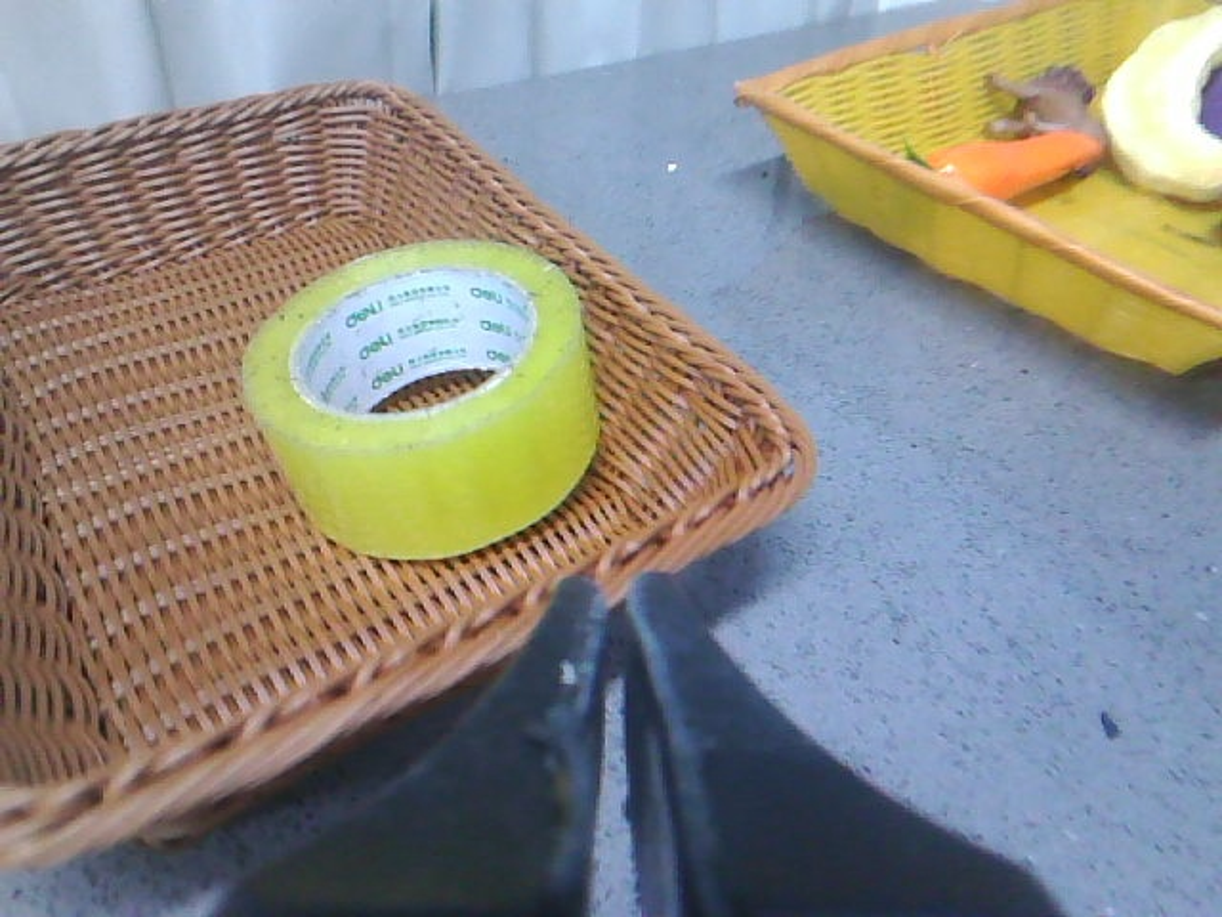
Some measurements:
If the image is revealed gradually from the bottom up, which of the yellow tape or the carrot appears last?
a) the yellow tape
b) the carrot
b)
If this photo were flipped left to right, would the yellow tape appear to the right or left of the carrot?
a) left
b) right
b)
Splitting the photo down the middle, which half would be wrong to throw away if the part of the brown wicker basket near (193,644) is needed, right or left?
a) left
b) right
a)
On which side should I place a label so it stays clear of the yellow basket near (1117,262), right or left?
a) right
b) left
b)
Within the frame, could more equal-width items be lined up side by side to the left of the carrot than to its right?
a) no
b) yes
b)
